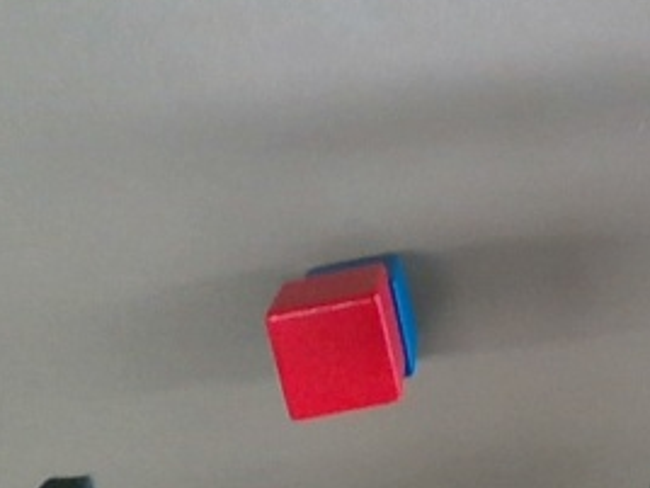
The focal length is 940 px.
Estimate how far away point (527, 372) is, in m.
0.50
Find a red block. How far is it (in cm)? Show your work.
Location: (335, 338)
Opposite edges: (274, 355), (395, 329)
Apparent span = sqrt((395 - 274)^2 + (355 - 329)^2) = 124 px
Physical span: about 5.2 cm
Depth = focal length * physical span / apparent span = 940 * 5.2 / 124 = 39.4 cm
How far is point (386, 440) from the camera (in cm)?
50.3
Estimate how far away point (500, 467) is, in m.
0.51
